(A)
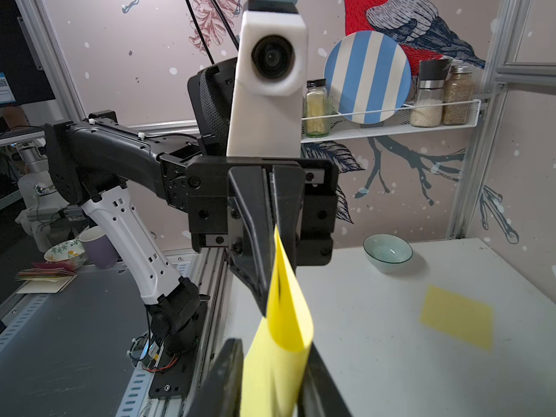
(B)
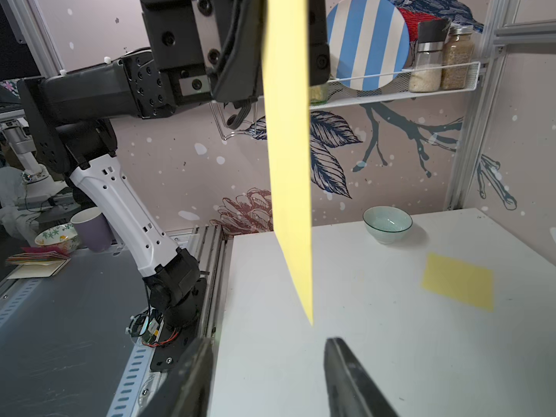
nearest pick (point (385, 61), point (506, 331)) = Point (506, 331)
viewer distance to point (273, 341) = 48.1 centimeters
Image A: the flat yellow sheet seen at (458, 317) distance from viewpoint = 56.3 centimeters
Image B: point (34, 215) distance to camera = 116.2 centimeters
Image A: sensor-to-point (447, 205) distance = 81.1 centimeters
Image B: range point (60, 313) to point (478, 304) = 87.1 centimeters
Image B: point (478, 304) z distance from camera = 51.6 centimeters
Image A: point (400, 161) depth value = 74.4 centimeters
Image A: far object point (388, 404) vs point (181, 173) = Point (388, 404)
